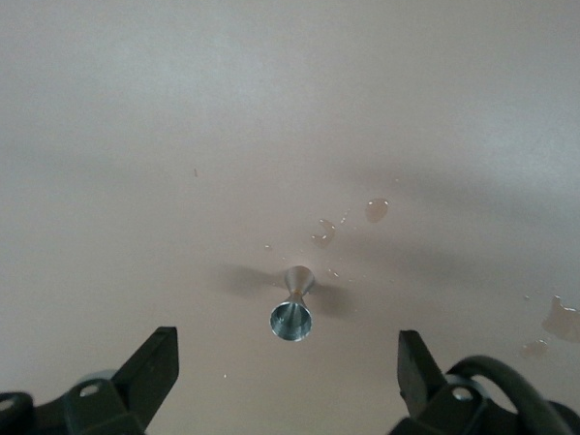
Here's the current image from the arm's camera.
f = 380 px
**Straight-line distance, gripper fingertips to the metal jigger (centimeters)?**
about 27.5 centimetres

